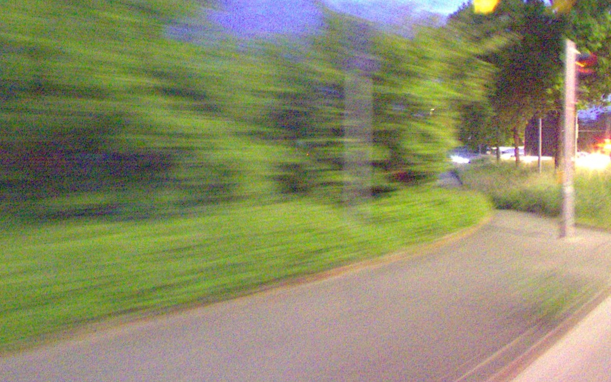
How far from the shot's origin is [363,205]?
8.24 meters

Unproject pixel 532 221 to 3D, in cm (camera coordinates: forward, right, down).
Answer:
(1146, 451, 56)

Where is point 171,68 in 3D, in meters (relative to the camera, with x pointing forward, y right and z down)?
(5.13, -1.36, -1.21)

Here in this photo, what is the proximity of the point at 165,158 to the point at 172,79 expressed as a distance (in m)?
0.83

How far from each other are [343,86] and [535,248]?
3633 millimetres

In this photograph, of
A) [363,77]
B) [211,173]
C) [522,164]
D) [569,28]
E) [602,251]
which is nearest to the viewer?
[211,173]

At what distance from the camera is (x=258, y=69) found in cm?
650

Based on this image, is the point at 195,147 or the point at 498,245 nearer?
the point at 195,147

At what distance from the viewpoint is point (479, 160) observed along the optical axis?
7293 cm

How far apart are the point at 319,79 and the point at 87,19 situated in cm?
377

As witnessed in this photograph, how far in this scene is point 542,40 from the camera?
65.0 feet

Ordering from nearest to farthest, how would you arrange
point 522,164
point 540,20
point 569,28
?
point 569,28, point 540,20, point 522,164

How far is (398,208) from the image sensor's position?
323 inches

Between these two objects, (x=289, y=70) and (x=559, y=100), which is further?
(x=559, y=100)

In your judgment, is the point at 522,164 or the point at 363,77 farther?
the point at 522,164

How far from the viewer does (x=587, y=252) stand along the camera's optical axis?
8.34 m

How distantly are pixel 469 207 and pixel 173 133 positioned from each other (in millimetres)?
6688

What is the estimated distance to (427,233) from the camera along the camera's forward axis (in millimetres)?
8132

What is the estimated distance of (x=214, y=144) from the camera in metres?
6.39

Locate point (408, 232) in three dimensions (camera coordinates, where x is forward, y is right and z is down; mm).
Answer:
(7697, 1400, 547)

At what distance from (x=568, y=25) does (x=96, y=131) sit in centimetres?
1575

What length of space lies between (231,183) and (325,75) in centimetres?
281

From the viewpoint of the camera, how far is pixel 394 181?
9.50 meters
